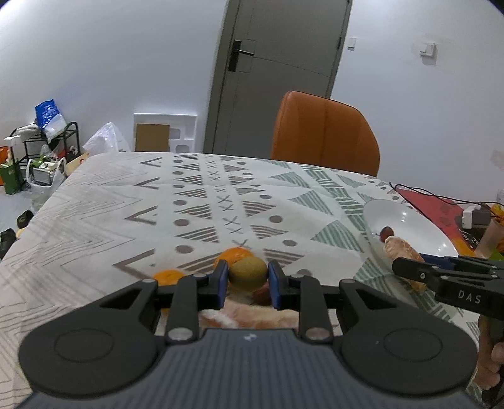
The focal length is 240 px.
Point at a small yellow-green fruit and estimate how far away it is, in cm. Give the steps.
Location: (247, 273)
Edge pixels: (230, 283), (266, 265)
Apparent size = √((266 - 230)² + (283 - 265)²) = 40 px
True size ≈ 2.4 cm
Distance = focal length · true size / apparent size = 240 · 2.4 / 40 = 14.4 cm
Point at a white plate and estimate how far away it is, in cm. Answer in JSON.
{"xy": [408, 225], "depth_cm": 35.0}
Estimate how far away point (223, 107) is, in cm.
150.3
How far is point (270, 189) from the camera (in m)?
0.38
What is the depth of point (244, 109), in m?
1.54
